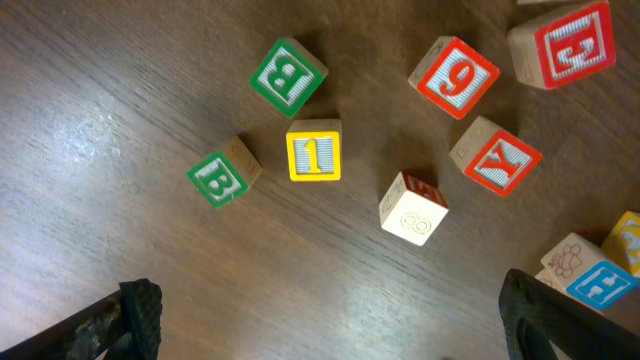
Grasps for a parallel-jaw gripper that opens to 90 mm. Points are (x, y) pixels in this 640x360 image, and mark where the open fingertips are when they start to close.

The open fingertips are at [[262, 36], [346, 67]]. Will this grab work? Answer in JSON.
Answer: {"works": true}

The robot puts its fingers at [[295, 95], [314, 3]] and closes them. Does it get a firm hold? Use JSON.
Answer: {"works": false, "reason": "finger_hits_object"}

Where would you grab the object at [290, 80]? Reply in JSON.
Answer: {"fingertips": [[257, 44], [328, 103]]}

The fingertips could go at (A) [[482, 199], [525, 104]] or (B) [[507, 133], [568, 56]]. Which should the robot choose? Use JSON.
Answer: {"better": "A", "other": "finger_hits_object"}

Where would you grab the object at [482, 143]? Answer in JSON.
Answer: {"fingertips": [[456, 181], [508, 109]]}

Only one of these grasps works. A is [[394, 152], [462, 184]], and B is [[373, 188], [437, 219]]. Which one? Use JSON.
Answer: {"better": "B", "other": "blocked"}

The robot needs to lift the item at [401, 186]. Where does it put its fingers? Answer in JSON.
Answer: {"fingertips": [[365, 175], [449, 222]]}

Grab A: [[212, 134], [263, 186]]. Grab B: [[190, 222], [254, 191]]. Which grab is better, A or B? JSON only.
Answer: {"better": "A", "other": "finger_hits_object"}

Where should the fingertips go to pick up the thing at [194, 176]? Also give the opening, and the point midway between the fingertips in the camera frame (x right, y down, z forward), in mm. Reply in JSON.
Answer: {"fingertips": [[197, 132], [263, 200]], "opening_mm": 64, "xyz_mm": [-61, -9, 222]}

